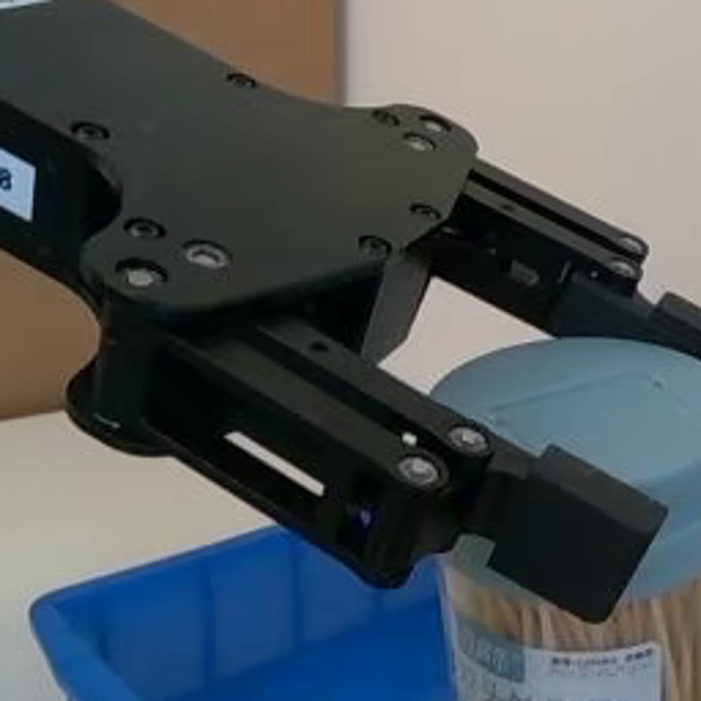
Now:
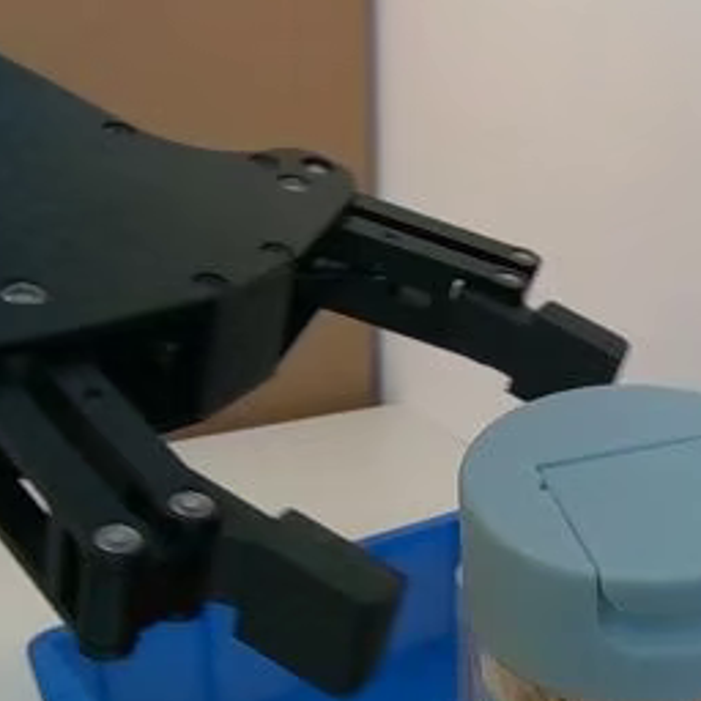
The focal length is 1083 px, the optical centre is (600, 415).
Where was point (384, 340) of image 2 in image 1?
hidden
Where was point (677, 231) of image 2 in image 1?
[673, 191]
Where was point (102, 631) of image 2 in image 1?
moved
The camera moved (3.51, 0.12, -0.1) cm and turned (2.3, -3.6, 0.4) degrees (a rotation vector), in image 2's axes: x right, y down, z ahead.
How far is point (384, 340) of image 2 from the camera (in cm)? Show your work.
Match in image 1: hidden, so can't triangulate
Depth: about 93.2 cm
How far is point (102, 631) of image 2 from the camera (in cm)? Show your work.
Match in image 1: it moved, so can't triangulate
Depth: about 12.6 cm
